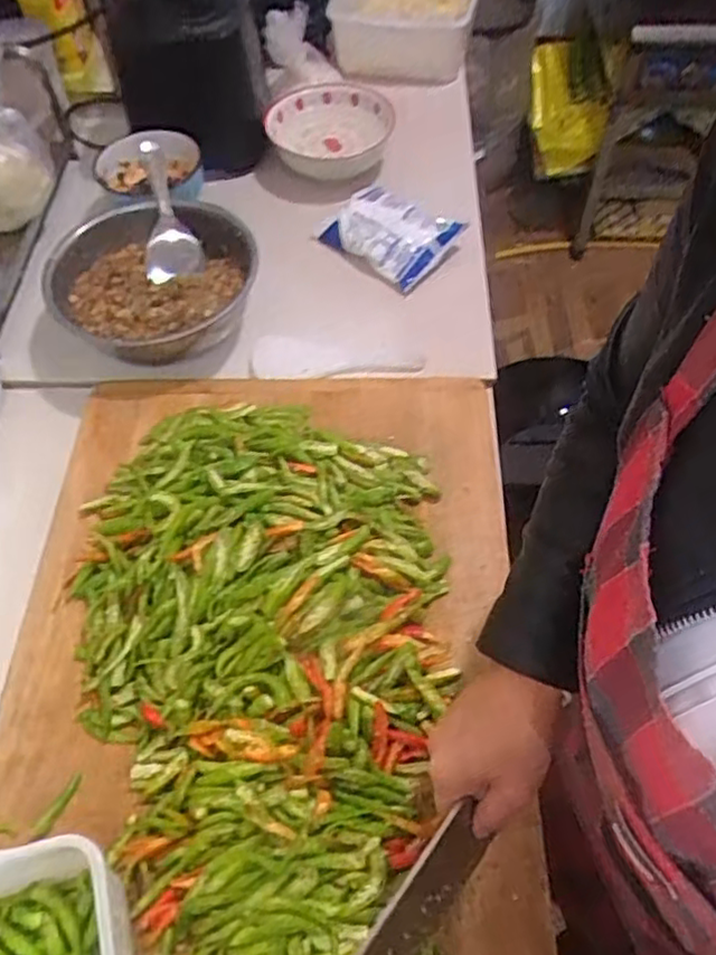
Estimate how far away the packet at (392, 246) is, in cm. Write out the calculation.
Opposite edges: (345, 203), (441, 264)
Physical size ≈ 14.2 cm
Size in the image = √((441 − 345)² + (264 − 203)²) = 114 px
Focal length ≈ 720 px
Distance from the camera = focal length × physical size / size in the image = 720 × 14.2 / 114 = 89.7 cm
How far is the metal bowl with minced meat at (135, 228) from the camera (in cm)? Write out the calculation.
Opposite edges: (41, 276), (256, 276)
Physical size ≈ 24.9 cm
Size in the image = 256 − 41 = 215 px
Distance from the camera = focal length × physical size / size in the image = 720 × 24.9 / 215 = 83.4 cm
